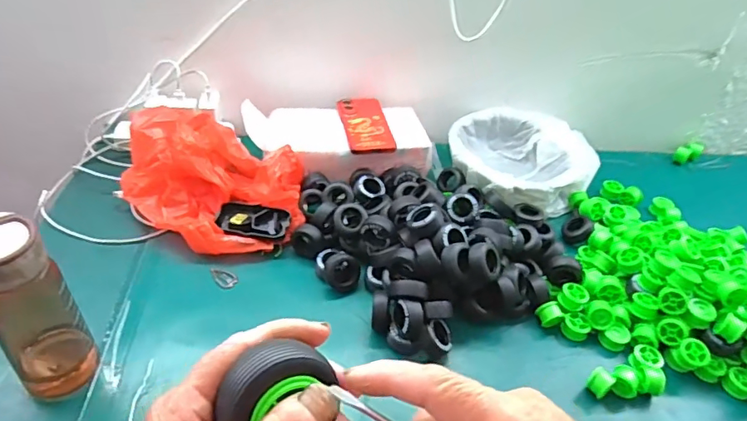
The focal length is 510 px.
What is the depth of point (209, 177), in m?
0.726
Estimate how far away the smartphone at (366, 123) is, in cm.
88.4
